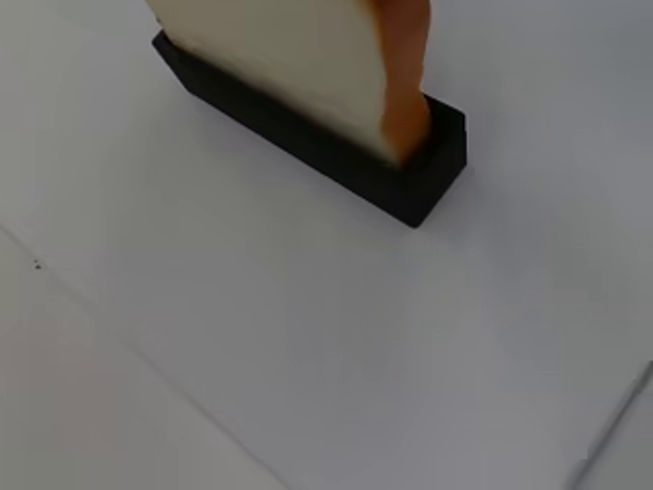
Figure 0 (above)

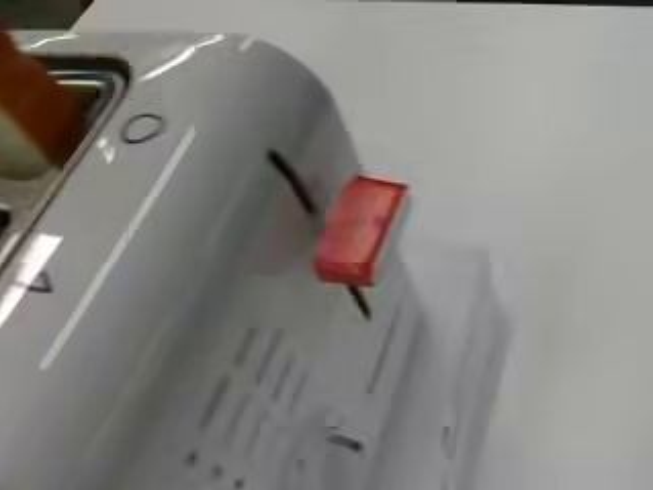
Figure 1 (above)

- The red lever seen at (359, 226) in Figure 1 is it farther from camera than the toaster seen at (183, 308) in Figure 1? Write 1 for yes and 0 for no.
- 1
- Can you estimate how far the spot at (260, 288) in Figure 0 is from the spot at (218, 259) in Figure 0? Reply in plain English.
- A string stretched from the spot at (218, 259) in Figure 0 to the spot at (260, 288) in Figure 0 would measure 0.022 m.
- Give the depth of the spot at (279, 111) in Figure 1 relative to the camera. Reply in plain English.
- The range from the camera to the spot at (279, 111) in Figure 1 is 0.181 m.
